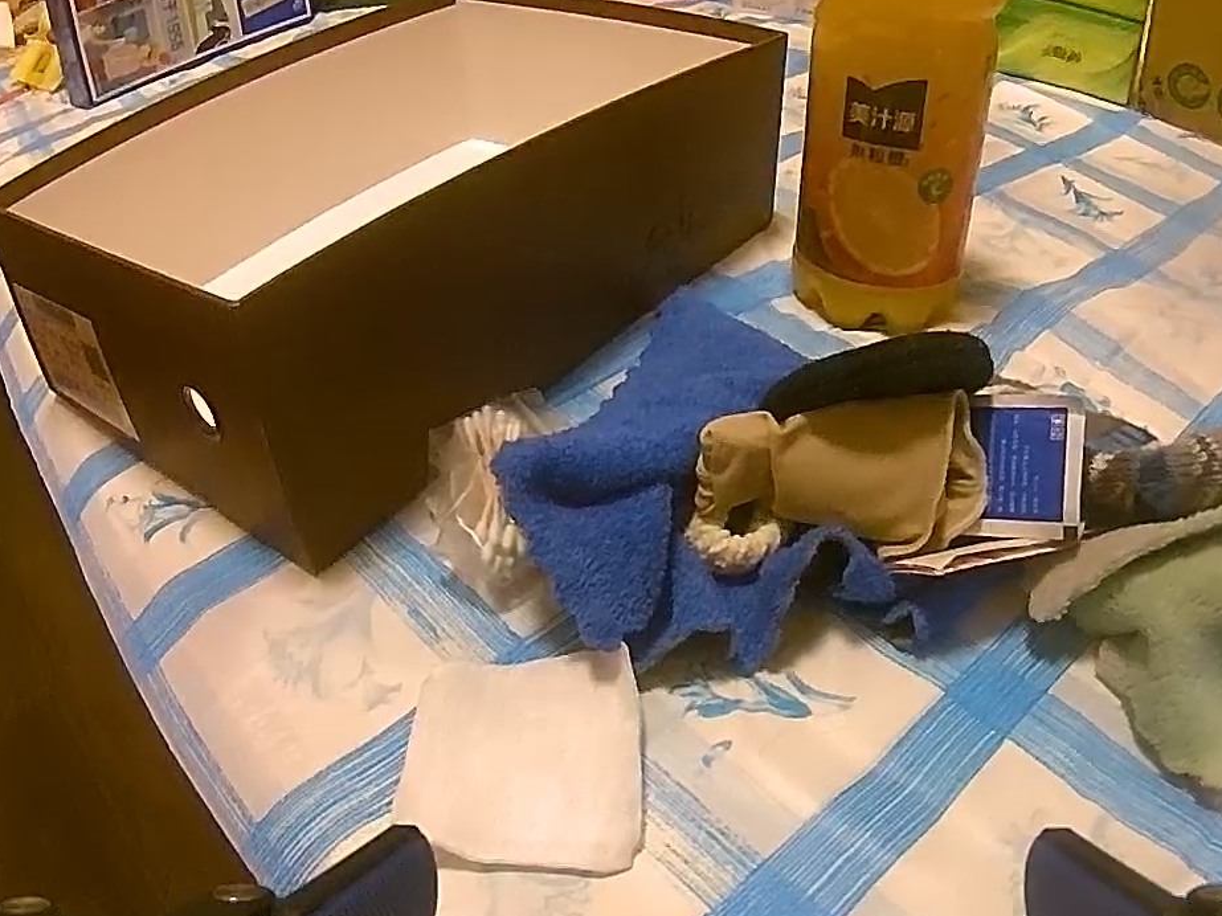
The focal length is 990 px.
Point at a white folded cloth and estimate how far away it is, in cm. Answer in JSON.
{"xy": [528, 765], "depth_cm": 29.5}
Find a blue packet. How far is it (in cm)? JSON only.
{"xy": [1030, 461], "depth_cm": 33.1}
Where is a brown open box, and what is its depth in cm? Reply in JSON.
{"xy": [442, 289], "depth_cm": 34.2}
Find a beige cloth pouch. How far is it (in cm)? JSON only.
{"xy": [851, 475], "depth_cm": 33.5}
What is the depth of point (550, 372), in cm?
42.7
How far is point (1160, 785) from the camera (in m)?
0.305
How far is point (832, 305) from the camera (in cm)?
48.0
